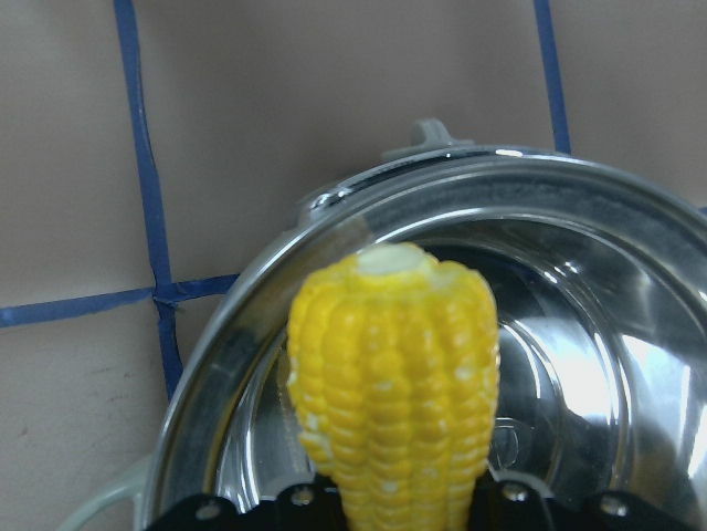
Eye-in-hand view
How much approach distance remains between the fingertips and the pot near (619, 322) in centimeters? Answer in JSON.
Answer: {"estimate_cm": 8.0}
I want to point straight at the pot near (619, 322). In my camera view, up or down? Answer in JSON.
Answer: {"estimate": "up"}
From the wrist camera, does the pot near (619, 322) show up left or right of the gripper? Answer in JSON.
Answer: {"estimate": "right"}
